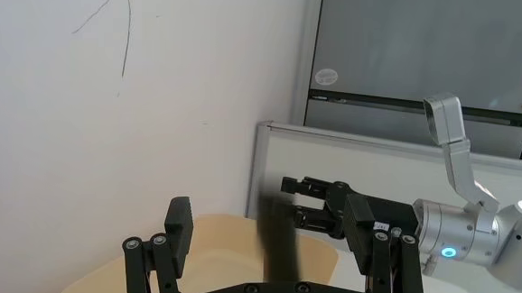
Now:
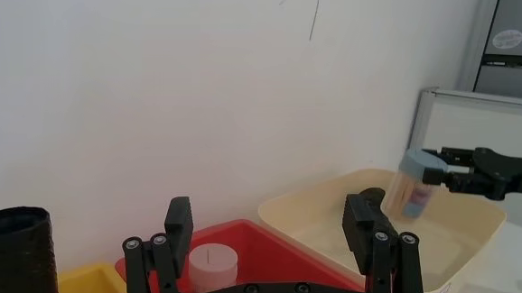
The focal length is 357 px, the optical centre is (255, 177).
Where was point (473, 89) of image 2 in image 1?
[304, 123]
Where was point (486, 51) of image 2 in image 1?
[311, 86]
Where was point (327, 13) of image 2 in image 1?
[142, 46]
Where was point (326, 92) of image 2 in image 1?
[150, 135]
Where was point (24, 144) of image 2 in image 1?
out of view
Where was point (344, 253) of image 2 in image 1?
out of view
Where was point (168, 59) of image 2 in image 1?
out of view
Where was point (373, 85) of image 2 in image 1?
[207, 123]
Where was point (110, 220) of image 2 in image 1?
out of view
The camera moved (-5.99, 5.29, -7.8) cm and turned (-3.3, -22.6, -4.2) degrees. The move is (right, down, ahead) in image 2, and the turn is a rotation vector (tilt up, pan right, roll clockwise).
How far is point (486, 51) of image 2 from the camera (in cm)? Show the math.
Same point in image 1: (311, 86)
Lens distortion: small
With the camera's turn undone = (311, 86) rotated by (3.3, 22.6, 4.2) degrees = (486, 57)
Disparity in y = 57 - 51 = 6 px, too small to triangulate
Estimated depth ≈ 112.6 cm
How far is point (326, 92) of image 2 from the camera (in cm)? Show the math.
Same point in image 1: (150, 135)
Lens distortion: small
With the camera's turn undone = (150, 135) rotated by (3.3, 22.6, 4.2) degrees = (298, 113)
Disparity in x = 298 - 326 = -28 px
Pixels from centre = 298 - 255 = 43 px
Depth = (focal length · move right - pixels from centre · move ahead) / disparity = (357 · (-5.99) - 43 · (-7.8)) / (-28) = (-2138.43 - (-335.4)) / (-28) = -1803.03 / (-28) = 64.4 cm
